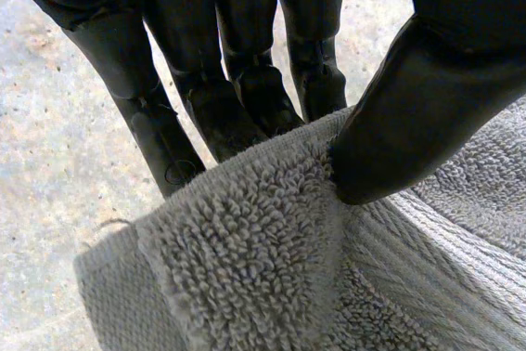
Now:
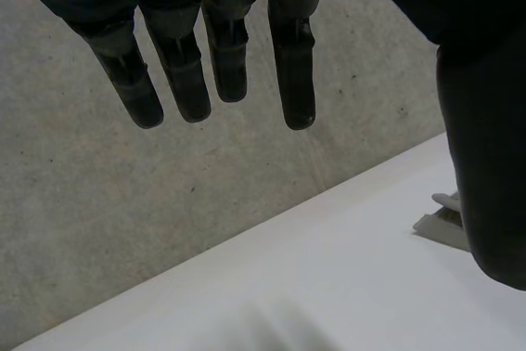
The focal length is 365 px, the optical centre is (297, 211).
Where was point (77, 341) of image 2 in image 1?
out of view
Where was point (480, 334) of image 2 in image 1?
out of view
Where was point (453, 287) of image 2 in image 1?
out of view
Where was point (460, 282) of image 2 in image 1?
out of view
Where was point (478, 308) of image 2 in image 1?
out of view
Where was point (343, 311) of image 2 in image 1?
out of view
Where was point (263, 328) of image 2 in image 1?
out of view
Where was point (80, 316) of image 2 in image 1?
out of view
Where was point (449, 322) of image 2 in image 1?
out of view
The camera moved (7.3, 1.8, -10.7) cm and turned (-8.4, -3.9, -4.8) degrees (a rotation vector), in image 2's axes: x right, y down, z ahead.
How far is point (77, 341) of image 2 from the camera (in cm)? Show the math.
In image 1: out of view, so can't triangulate
Depth by eye ≈ 45.8 cm
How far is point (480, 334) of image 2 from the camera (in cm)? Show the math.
In image 1: out of view, so can't triangulate
Depth by eye ≈ 24.0 cm
